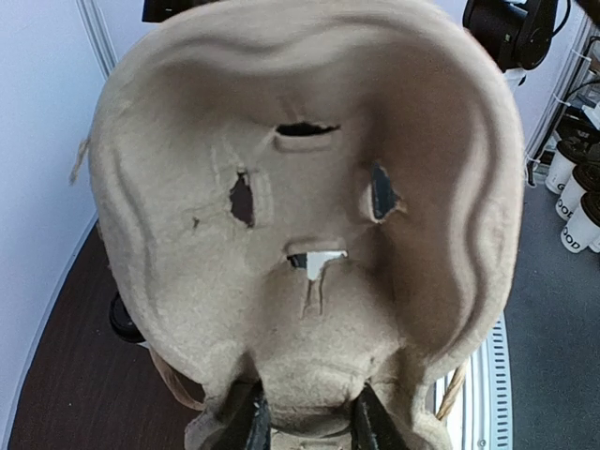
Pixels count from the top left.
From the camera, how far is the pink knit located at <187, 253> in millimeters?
This image doesn't seem to have a pink knit in it.
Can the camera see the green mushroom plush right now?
no
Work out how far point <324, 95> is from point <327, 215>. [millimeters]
roughly 45 mm
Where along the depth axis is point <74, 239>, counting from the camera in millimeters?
roughly 571 mm
